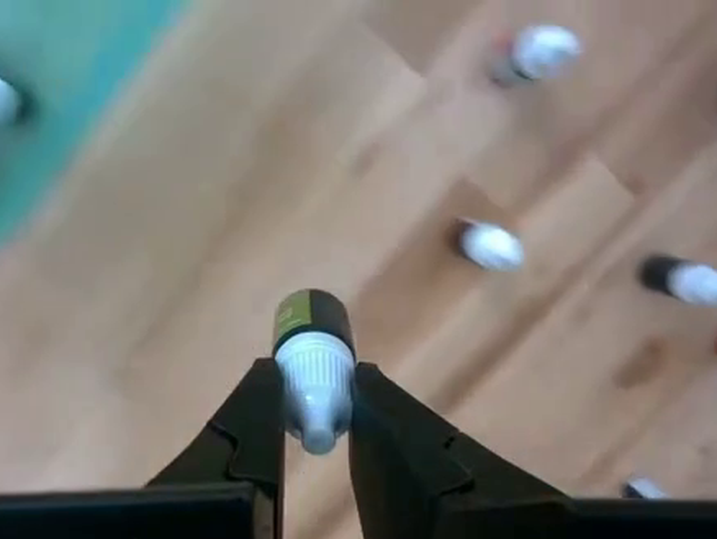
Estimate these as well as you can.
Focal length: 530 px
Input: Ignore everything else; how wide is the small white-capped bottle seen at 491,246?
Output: 1.9 cm
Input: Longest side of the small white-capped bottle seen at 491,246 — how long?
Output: 3.0 cm
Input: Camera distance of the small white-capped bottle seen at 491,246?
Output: 22.9 cm
